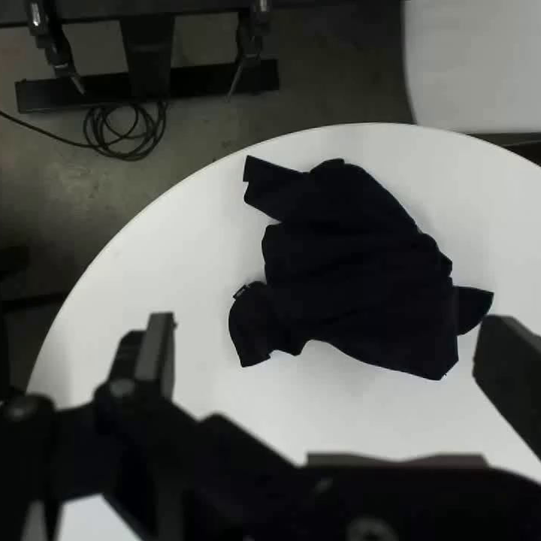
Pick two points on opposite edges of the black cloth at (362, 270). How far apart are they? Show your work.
True size: about 21.6 cm
Edge pixels: (357, 358), (369, 175)
Apparent size = sqrt((369 - 357)^2 + (358 - 175)^2) = 183 px
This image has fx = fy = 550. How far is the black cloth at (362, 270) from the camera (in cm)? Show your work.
Distance = focal length * true size / apparent size = 550 * 21.6 / 183 = 64.9 cm
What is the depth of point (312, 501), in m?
0.078
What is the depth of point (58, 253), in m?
1.493
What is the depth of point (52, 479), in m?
0.098
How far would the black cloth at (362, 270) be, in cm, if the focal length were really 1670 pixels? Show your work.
Distance = focal length * true size / apparent size = 1670 * 21.6 / 183 = 197.1 cm
